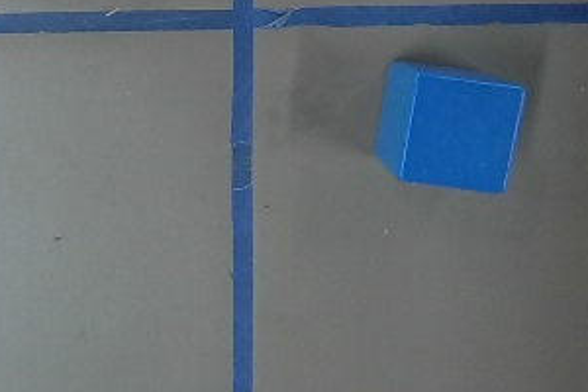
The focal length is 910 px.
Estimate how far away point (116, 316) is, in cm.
46.4
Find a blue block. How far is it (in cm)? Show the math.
Position in the image: (447, 120)
Endpoints: (383, 116), (516, 139)
Size in the image = √((516 − 383)² + (139 − 116)²) = 135 px
True size ≈ 6.2 cm
Depth = focal length × true size / size in the image = 910 × 6.2 / 135 = 41.8 cm
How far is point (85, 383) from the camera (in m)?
0.47
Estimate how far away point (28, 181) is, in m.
0.45
